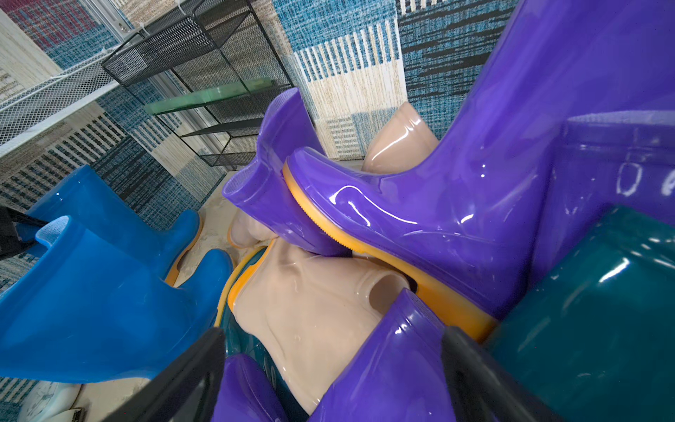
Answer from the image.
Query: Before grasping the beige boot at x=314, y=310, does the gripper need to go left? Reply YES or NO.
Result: YES
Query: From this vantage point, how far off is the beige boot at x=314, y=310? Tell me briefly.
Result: Estimated at 28.2 centimetres.
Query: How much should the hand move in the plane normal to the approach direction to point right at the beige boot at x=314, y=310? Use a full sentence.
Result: Move the gripper 2.5 centimetres to the left and 13.9 centimetres down.
